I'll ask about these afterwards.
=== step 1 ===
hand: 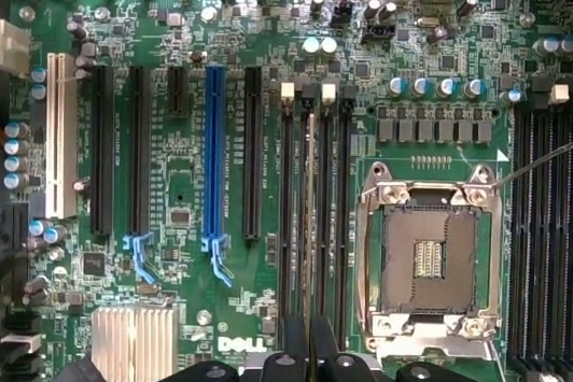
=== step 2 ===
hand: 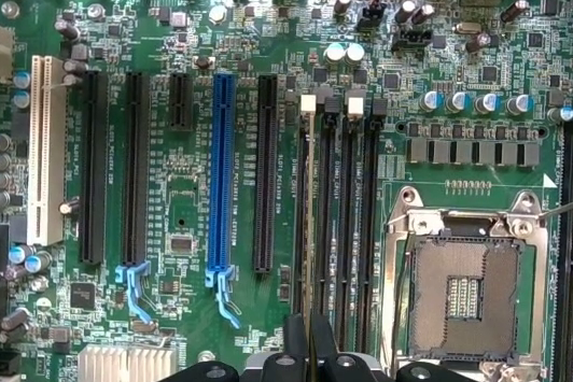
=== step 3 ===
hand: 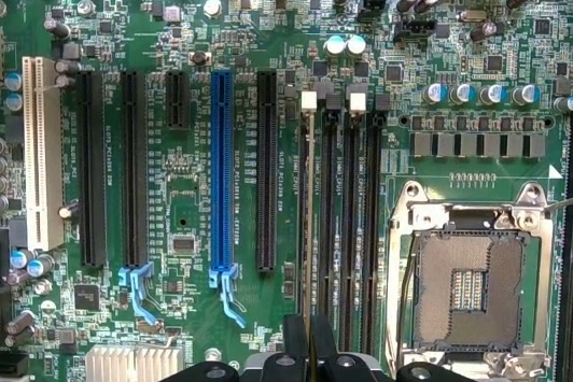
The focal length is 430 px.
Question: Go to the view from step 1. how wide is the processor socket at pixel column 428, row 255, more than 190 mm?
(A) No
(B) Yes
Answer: (A) No

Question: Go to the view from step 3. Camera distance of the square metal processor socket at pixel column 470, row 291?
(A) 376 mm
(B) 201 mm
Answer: (B) 201 mm

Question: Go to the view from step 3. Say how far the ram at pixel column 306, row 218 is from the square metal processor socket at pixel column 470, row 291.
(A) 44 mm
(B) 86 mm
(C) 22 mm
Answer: (B) 86 mm

